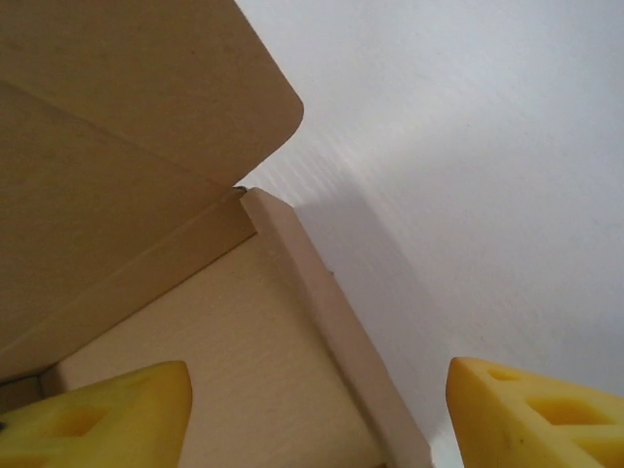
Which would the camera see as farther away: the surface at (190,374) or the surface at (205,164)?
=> the surface at (190,374)
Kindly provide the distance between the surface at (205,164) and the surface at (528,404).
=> 83 mm
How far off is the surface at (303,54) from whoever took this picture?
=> 155 mm
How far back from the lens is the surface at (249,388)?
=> 147 mm
